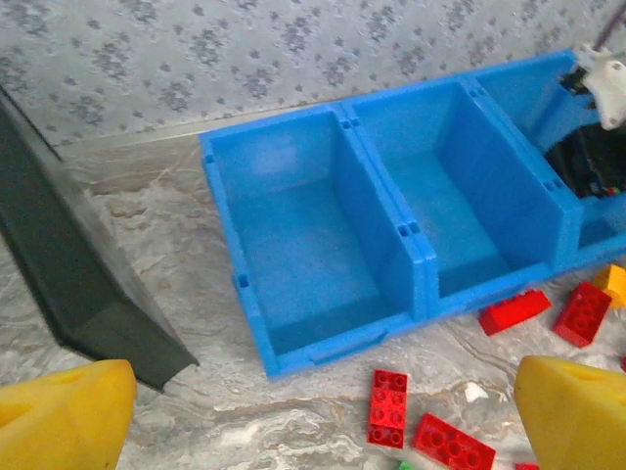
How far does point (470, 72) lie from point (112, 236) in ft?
1.52

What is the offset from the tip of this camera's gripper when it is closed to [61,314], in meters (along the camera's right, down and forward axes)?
(-0.154, 0.012, 0.133)

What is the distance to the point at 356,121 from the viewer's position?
1.315ft

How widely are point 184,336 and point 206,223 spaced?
137mm

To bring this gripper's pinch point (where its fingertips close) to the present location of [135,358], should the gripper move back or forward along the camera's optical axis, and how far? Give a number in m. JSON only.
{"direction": "forward", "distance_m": 0.201}

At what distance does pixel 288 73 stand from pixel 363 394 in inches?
16.86

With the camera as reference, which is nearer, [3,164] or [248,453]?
[3,164]

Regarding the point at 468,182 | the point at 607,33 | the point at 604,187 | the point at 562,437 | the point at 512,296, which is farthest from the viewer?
the point at 607,33

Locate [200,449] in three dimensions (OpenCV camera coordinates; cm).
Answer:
(-10.6, 19.4, 34.4)

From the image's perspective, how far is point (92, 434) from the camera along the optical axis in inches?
3.07

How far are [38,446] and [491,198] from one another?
45.4 centimetres

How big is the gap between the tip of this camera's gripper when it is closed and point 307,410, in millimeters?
299

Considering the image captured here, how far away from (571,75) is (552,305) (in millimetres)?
236

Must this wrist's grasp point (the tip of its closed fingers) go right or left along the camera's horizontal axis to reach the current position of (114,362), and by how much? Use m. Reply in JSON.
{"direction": "left", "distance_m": 0.048}

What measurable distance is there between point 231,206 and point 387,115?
21.6 centimetres

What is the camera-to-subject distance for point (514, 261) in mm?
427

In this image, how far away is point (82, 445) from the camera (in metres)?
0.07

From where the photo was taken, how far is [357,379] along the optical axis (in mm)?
377

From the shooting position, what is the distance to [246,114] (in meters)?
0.58

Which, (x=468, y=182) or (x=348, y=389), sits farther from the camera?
(x=468, y=182)

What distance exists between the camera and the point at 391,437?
331 mm

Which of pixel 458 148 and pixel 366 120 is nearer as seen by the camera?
pixel 366 120

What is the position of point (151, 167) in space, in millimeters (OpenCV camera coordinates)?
(-222, -90, 509)

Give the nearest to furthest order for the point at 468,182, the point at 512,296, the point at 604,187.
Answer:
the point at 604,187, the point at 512,296, the point at 468,182

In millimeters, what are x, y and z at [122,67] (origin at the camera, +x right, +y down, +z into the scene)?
(-243, -210, 474)

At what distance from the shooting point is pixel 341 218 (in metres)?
0.47

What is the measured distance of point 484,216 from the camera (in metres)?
0.46
